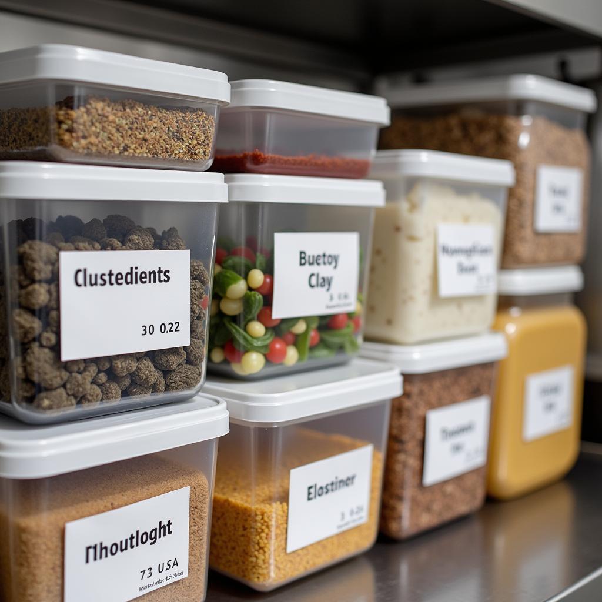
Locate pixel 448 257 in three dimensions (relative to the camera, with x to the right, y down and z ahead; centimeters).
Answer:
(19, -6, 99)

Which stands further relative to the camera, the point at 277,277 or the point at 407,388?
the point at 407,388

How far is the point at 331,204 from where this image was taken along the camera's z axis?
0.87 meters

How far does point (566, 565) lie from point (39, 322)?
0.70 m

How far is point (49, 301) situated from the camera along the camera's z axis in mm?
614

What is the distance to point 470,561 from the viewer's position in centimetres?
94

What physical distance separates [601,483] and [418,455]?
0.45 m

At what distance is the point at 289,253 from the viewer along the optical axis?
818 millimetres

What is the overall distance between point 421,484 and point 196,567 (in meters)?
0.35

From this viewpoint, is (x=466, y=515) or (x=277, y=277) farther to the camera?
(x=466, y=515)

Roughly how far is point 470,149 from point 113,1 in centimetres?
54

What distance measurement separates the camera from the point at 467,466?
3.43ft

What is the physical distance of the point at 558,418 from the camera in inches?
47.9

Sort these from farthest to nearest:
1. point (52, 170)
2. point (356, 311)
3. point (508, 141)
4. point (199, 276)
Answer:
1. point (508, 141)
2. point (356, 311)
3. point (199, 276)
4. point (52, 170)

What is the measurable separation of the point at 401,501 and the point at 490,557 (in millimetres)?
128

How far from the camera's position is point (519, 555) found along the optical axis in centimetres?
97

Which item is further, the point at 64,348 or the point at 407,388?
the point at 407,388

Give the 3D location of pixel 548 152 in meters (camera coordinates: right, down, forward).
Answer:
(0.36, -0.22, 1.15)

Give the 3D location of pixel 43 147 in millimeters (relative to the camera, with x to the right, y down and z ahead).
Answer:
(-208, -123, 630)

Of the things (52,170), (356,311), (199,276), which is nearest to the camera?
(52,170)

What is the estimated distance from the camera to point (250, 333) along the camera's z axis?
2.66 ft

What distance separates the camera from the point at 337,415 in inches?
34.1

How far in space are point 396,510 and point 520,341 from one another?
0.33 m
